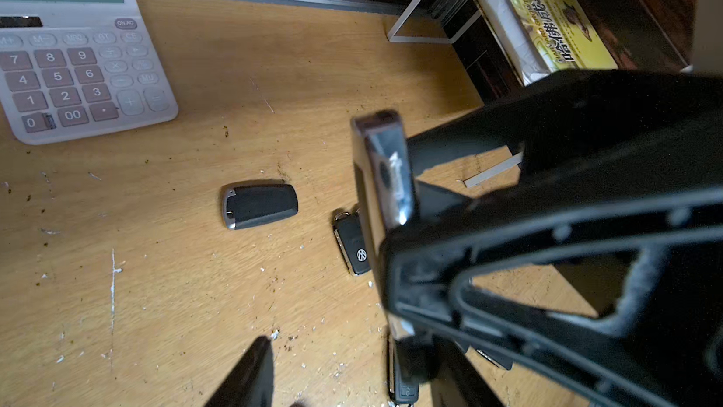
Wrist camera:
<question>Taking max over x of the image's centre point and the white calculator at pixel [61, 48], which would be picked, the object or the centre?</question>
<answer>the centre</answer>
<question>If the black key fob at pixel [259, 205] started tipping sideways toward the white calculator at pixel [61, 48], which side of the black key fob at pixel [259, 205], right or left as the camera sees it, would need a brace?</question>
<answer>left</answer>
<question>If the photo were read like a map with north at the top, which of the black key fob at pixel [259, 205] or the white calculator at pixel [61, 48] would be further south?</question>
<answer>the black key fob</answer>
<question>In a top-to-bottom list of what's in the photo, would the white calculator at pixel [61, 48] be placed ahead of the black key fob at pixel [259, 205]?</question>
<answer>yes</answer>
